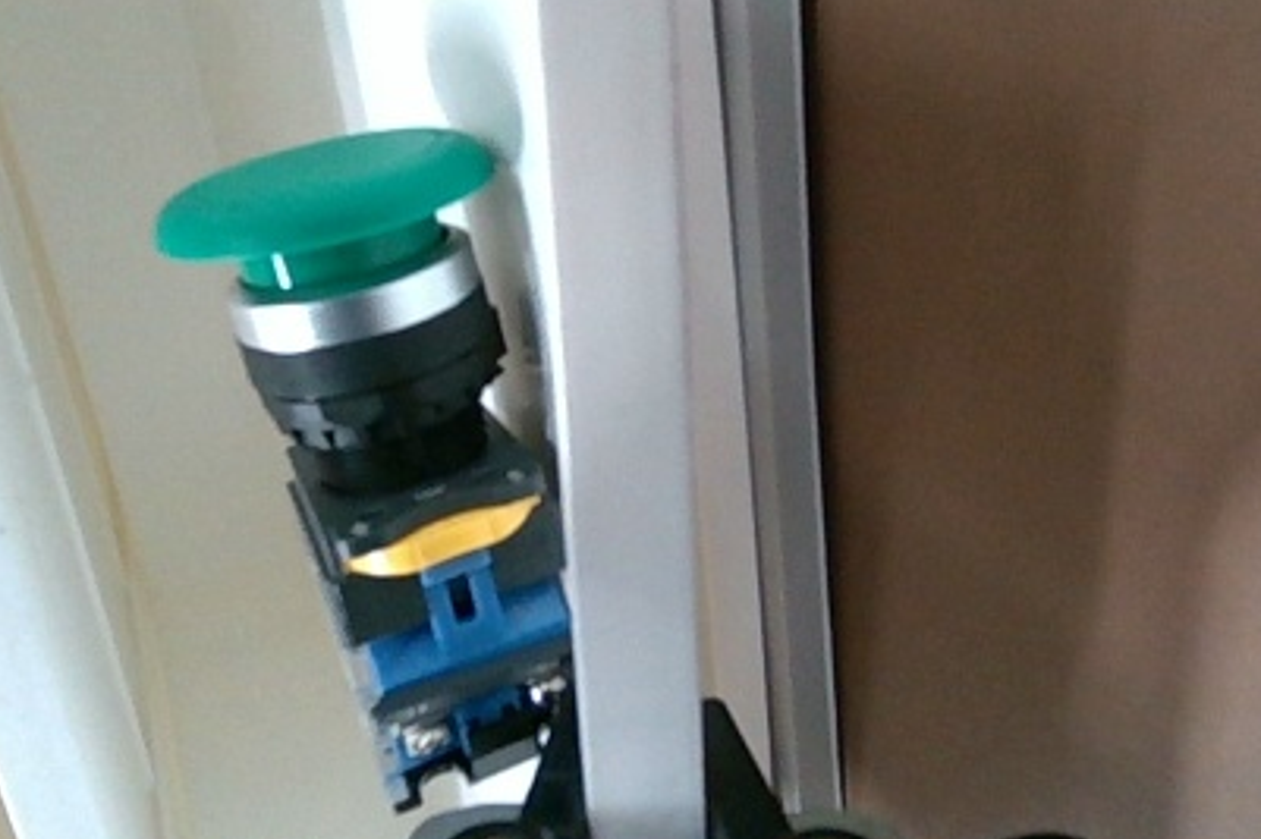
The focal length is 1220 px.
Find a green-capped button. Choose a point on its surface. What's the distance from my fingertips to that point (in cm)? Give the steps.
Where the fingertips would meet: pixel (656, 807), depth ≈ 16.4 cm
Green-capped button: pixel (334, 215), depth ≈ 13.1 cm
Ahead = object depth − fingertip depth = 13.1 − 16.4 = -3.3 cm
Right of the fingertips ≈ -3.3 cm
Down from the fingertips ≈ -7.6 cm
Distance = √(ahead² + right² + down²) = √((-3.3)² + (-3.3)² + (-7.6)²) = 8.9 cm
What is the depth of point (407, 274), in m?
0.135
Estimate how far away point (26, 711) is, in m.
0.199
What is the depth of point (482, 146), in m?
0.150
